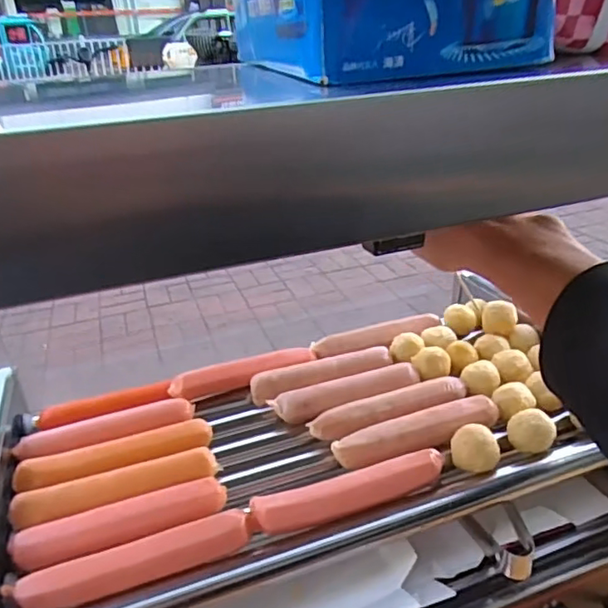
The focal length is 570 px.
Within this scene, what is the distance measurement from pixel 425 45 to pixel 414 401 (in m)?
0.296

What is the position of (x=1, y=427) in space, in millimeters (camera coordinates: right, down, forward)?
(-235, 96, 443)

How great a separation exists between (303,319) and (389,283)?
19.53 inches

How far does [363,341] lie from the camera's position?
1.859 feet

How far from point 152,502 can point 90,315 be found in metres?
2.240

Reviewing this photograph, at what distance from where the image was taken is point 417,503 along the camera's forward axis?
402 mm

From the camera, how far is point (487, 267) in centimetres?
39.9

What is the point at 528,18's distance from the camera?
255mm

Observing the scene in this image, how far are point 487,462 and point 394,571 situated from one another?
0.103 metres

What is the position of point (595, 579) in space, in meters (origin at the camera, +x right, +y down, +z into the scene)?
(0.231, 0.218, 0.452)

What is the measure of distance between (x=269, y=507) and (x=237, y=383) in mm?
164

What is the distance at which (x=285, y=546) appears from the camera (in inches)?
15.10

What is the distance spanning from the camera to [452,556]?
0.433m

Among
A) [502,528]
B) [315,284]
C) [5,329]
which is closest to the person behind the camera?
[502,528]

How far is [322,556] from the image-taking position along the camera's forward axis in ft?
1.306

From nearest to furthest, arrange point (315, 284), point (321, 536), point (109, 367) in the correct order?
point (321, 536) → point (109, 367) → point (315, 284)

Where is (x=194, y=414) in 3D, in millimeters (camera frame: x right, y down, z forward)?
(-96, 96, 499)

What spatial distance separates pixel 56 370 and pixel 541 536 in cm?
190.3

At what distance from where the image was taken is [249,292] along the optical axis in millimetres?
2558

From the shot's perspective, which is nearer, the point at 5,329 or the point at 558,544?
the point at 558,544

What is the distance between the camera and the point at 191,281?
107.77 inches

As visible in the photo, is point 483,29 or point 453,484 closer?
point 483,29
